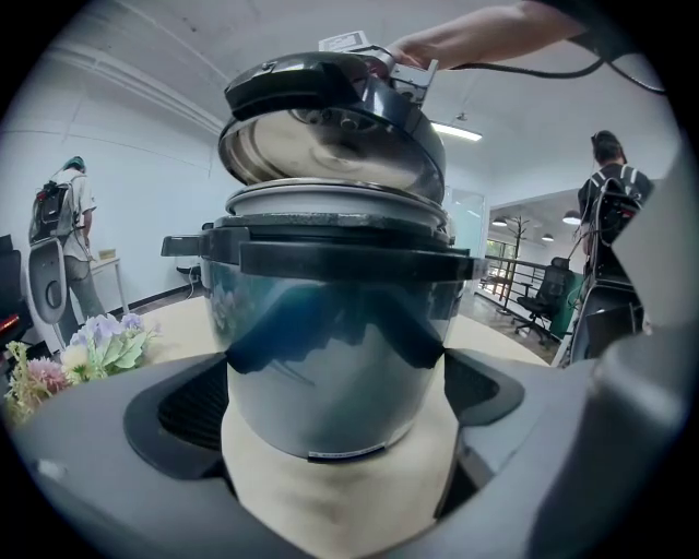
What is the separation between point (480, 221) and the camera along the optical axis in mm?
3339

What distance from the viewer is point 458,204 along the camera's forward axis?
3317 millimetres

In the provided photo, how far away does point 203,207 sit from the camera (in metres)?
2.418

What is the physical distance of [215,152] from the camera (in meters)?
2.283

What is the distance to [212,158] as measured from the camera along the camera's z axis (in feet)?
7.455

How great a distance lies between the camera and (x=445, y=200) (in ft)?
10.943

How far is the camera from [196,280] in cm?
230.8

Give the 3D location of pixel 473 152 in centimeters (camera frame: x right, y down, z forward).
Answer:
(315.0, -309.6, 284.9)

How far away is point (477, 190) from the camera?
3137 millimetres

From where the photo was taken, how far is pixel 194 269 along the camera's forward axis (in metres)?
2.071
